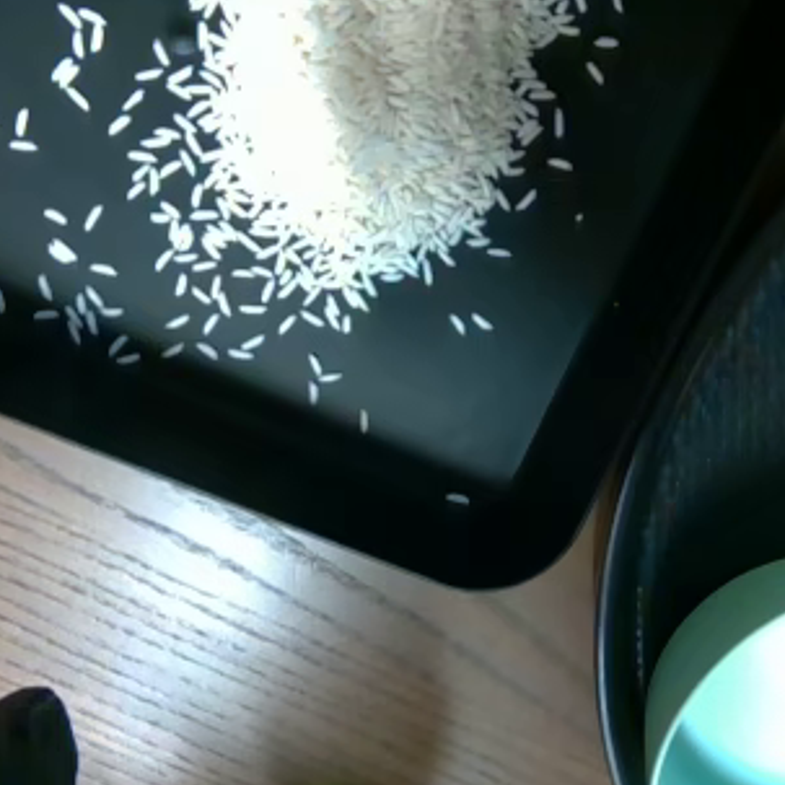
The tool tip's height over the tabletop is 0.15 meters.
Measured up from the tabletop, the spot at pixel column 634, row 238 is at 0.00 meters.
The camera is 0.23 meters above the tabletop.
